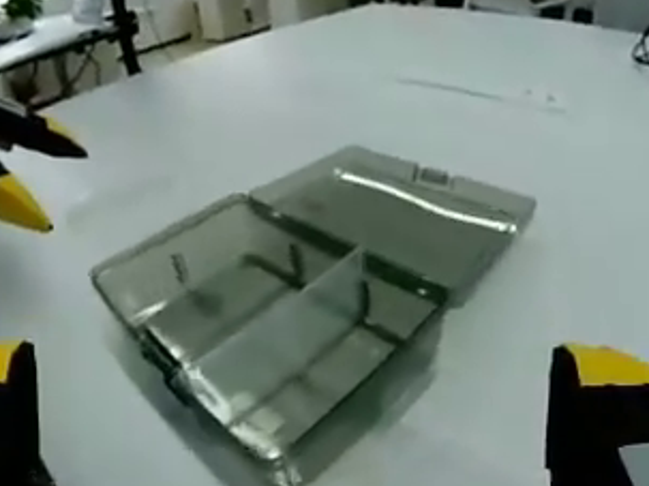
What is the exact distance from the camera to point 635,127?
0.415 meters

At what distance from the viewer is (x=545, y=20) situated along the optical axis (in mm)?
901

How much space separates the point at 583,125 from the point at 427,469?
1.351 feet

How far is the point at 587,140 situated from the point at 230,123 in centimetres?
41.3

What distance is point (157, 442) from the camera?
20.0 centimetres

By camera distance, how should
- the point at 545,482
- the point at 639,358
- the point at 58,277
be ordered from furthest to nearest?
the point at 58,277 → the point at 639,358 → the point at 545,482

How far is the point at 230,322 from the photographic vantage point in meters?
0.265

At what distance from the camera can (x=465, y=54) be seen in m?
0.687

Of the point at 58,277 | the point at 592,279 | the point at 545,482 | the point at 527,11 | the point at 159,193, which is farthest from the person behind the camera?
the point at 527,11

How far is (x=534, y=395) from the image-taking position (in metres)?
0.202

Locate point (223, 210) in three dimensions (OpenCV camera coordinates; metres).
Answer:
(-0.065, -0.020, 0.289)

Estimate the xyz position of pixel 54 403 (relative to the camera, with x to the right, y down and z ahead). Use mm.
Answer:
(-148, 100, 214)

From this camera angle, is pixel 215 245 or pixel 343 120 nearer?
pixel 215 245

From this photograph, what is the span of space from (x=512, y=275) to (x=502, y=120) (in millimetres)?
255

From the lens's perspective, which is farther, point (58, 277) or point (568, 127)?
point (568, 127)

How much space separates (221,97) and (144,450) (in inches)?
20.72

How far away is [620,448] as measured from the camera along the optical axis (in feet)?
0.206

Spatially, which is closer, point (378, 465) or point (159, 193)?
point (378, 465)

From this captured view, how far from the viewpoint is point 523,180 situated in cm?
36.0

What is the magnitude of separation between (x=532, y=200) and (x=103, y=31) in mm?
844

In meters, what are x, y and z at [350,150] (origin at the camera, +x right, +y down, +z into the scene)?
(0.021, -0.075, 0.363)

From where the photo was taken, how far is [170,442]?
20.0 centimetres

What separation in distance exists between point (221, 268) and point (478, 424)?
19.3 centimetres
